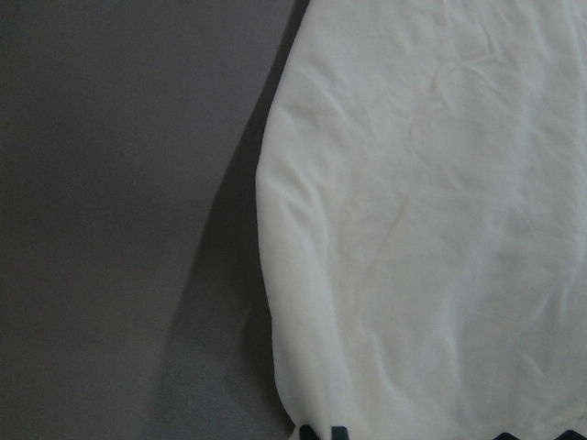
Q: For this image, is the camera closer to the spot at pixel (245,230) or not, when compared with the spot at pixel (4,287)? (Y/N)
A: N
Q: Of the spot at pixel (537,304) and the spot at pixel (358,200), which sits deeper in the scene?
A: My answer is the spot at pixel (537,304).
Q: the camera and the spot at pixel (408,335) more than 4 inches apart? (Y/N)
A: Y
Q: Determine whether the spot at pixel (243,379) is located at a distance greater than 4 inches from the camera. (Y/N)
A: Y
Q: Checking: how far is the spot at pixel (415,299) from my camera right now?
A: Depth: 9.0 inches.
